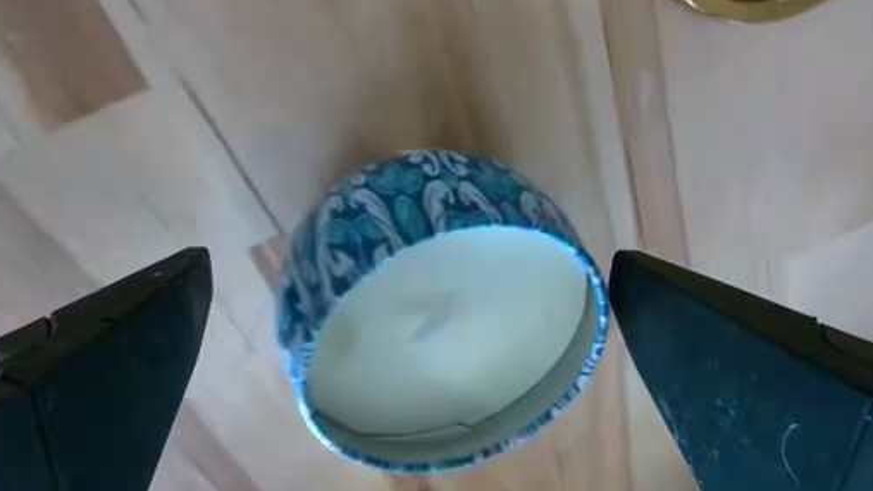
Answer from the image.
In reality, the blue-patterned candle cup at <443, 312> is 5.2 centimeters wide.
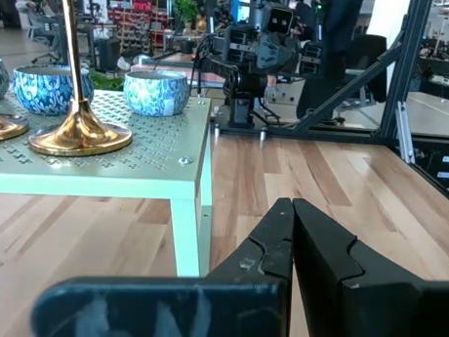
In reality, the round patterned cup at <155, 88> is 5.9 centimeters wide.
